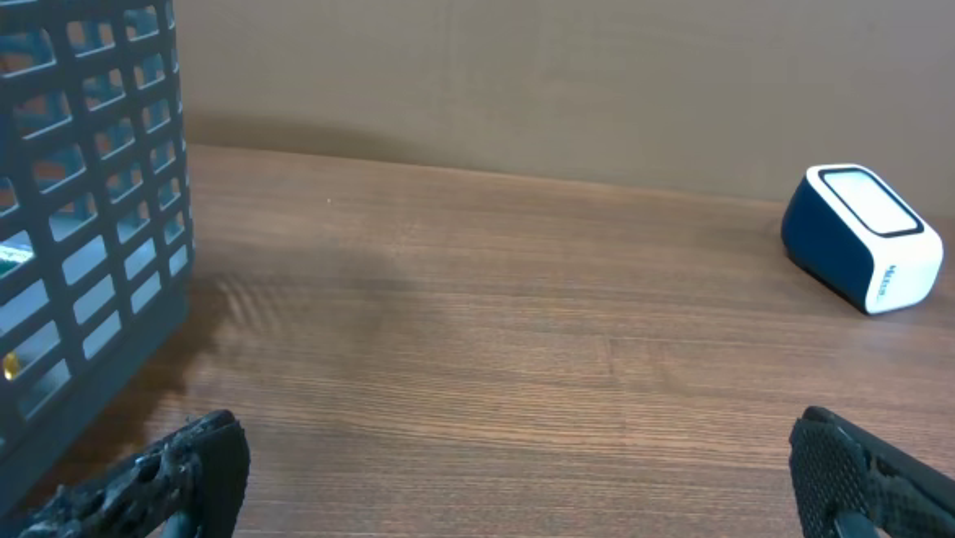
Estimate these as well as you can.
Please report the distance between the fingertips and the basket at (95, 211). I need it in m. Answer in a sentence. The basket is 0.252 m away.
